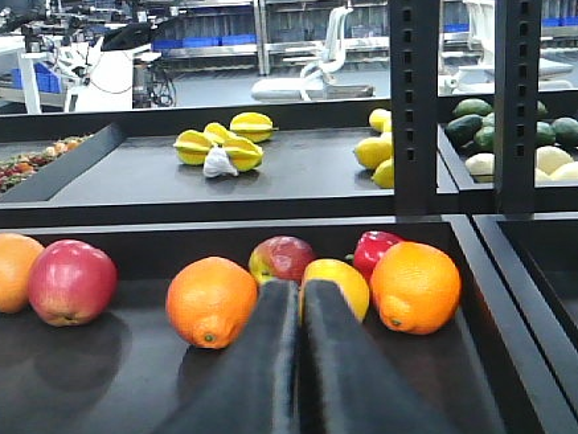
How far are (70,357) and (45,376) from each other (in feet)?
0.115

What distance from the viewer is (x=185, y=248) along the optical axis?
849mm

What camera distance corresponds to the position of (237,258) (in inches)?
33.36

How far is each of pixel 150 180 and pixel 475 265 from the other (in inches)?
30.29

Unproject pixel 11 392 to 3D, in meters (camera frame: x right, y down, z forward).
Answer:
(-0.262, 0.165, 0.649)

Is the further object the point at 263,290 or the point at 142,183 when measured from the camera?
the point at 142,183

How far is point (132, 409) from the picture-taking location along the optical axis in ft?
2.006

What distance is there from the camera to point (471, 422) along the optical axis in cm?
55.7

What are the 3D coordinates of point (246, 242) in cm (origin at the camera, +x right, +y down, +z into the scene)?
(-5.3, 3.2, 83.9)

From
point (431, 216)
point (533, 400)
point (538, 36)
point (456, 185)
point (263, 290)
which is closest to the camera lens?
point (263, 290)

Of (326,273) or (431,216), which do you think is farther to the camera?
(431,216)

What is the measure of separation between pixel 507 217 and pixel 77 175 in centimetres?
88.9

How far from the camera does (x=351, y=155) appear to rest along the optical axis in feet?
4.400

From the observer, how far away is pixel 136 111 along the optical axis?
1.615 metres

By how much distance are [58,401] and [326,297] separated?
58.4 cm

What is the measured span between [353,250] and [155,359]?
277 mm

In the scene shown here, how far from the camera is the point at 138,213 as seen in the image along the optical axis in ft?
3.102

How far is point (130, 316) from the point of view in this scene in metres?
0.781

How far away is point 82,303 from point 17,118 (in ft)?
3.478

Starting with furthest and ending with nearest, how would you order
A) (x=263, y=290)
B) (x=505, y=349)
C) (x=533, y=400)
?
(x=505, y=349)
(x=533, y=400)
(x=263, y=290)

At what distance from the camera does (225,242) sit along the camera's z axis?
0.841 metres

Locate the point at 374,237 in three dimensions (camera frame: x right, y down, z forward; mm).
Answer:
(101, 24, 770)

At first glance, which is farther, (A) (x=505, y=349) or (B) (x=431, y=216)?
(B) (x=431, y=216)
